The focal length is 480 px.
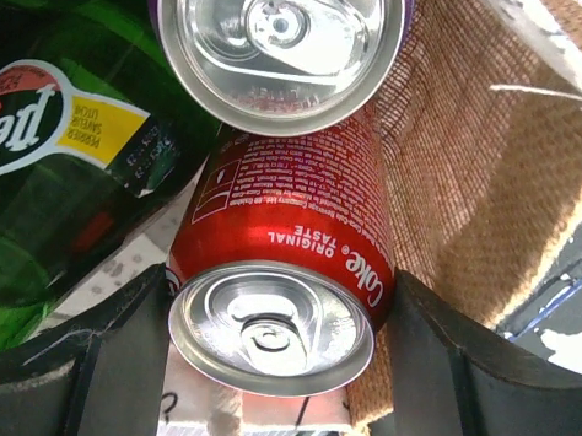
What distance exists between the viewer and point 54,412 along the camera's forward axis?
0.068 meters

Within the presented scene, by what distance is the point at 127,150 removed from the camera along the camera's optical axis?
0.112 metres

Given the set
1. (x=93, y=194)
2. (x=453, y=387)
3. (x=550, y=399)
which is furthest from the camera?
(x=93, y=194)

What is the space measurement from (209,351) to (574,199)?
9.2cm

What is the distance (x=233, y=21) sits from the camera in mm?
103

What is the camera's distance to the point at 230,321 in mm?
120

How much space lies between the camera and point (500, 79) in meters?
0.109

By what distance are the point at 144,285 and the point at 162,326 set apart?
14 mm

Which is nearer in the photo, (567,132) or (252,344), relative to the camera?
(567,132)

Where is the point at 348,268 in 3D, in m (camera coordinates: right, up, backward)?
(0.013, -0.012, -0.112)

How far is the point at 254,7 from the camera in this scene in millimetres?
101

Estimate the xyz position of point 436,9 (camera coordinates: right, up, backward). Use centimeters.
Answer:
(4.5, 6.4, -14.7)

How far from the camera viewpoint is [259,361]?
0.126 meters

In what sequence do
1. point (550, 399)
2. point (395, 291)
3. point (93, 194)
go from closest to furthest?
1. point (550, 399)
2. point (93, 194)
3. point (395, 291)

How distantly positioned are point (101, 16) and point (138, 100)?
31 mm

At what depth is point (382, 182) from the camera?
148 millimetres

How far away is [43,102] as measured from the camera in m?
0.110

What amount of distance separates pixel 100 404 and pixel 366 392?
0.267 ft

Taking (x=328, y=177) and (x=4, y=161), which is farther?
(x=328, y=177)

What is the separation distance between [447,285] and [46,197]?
95 millimetres

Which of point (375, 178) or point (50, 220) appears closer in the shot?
point (50, 220)

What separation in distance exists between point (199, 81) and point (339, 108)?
3.3 cm

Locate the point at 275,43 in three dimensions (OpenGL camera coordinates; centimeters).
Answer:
(-0.3, 3.8, -10.6)
